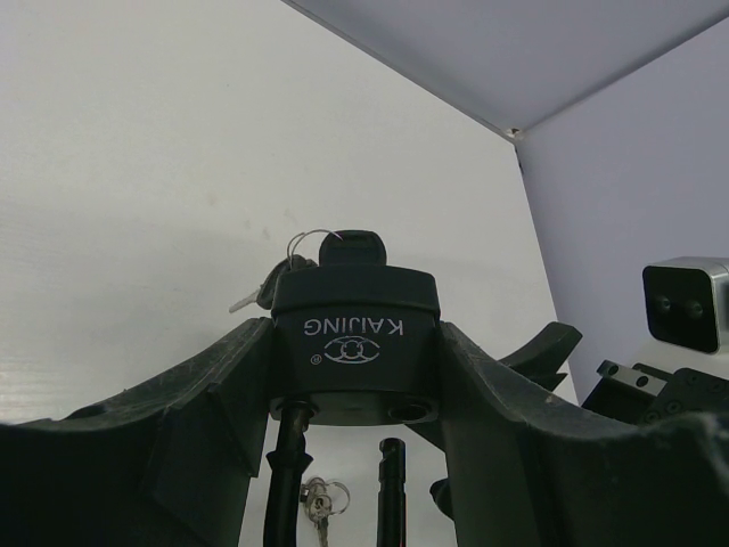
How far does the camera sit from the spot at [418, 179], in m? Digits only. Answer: 0.51
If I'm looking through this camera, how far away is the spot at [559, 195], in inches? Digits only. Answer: 29
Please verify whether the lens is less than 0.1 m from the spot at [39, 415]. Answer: no
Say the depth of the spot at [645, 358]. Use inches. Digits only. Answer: 9
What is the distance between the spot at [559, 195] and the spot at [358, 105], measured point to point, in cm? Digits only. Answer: 42
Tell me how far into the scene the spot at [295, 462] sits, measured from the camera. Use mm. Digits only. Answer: 125
